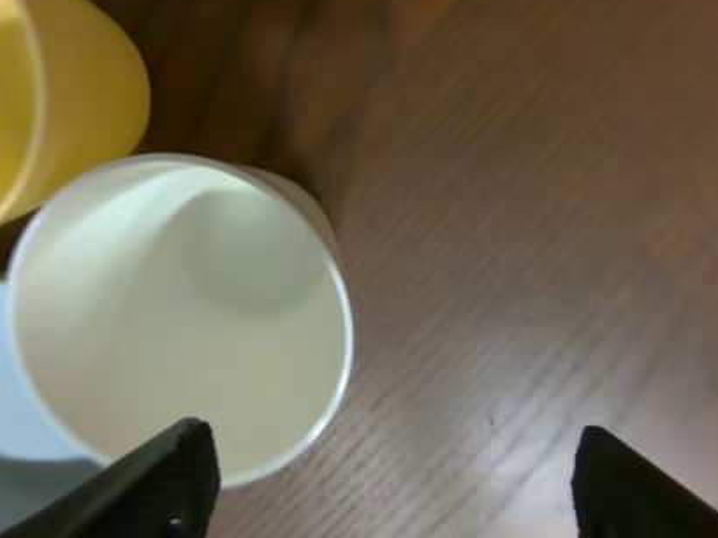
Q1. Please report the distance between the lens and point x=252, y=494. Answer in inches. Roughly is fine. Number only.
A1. 9

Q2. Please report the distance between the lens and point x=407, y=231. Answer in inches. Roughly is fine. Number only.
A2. 8

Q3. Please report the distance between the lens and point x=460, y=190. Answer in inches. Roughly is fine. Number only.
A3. 8

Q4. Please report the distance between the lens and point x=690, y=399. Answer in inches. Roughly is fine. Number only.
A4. 8

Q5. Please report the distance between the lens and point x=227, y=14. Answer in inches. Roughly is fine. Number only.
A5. 7

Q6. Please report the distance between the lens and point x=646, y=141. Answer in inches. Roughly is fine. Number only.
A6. 8

